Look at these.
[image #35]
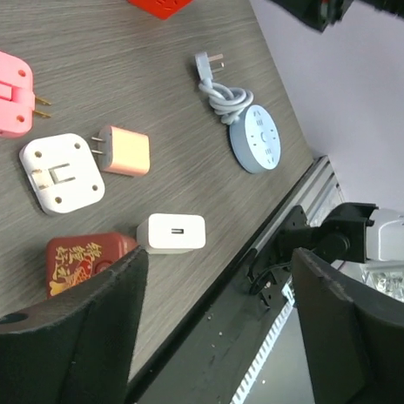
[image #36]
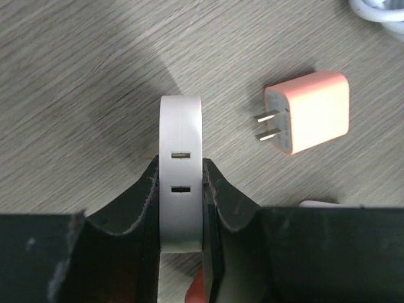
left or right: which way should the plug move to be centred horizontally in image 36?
left
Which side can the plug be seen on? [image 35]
left
